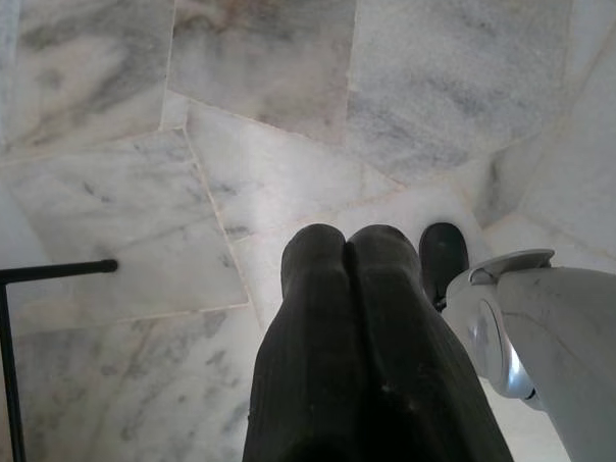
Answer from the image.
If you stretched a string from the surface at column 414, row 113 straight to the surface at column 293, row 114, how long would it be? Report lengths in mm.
Approximately 186 mm.

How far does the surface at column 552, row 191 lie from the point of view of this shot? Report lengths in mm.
581 mm or so.

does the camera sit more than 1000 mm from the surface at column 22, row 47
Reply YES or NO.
NO

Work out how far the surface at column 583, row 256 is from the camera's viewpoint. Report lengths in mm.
575 mm, roughly.

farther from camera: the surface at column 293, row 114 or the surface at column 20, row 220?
It would be the surface at column 20, row 220.

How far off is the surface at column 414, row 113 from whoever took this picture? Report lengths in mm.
612 mm or so.

